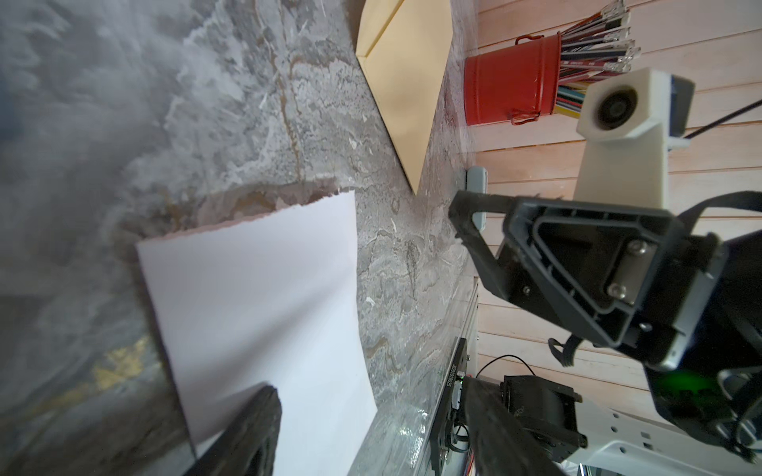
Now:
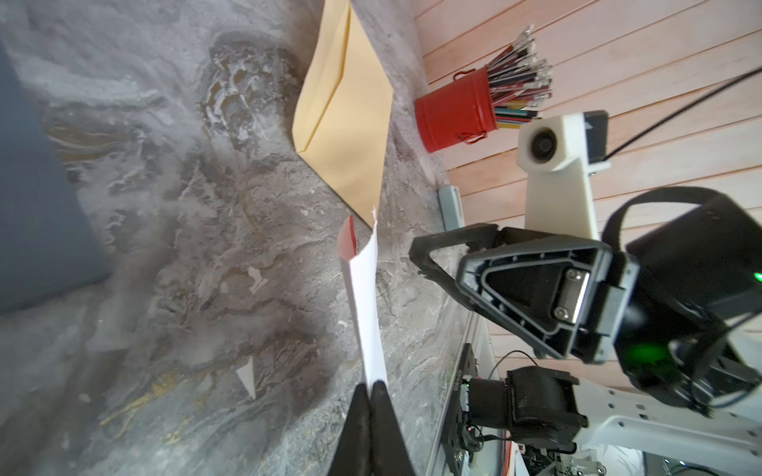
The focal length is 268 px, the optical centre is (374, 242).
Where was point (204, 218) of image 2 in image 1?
[222, 96]
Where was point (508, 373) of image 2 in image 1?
[506, 377]
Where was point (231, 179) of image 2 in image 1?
[270, 49]
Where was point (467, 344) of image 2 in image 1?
[462, 339]
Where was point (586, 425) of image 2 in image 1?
[585, 445]
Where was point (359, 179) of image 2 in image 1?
[412, 125]
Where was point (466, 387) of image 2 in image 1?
[459, 384]
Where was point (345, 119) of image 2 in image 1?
[409, 41]
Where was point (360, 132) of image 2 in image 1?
[419, 67]
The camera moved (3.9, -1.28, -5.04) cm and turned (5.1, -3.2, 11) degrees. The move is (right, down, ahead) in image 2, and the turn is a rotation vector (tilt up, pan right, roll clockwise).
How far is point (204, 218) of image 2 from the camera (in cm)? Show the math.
Same point in image 1: (222, 96)
Lens distortion: small, but non-square pixels can throw off triangulation
Estimated depth ≈ 13.3 cm
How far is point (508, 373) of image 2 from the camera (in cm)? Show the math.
Same point in image 1: (506, 377)
Lens distortion: small, but non-square pixels can throw off triangulation
Estimated depth ≈ 40.5 cm
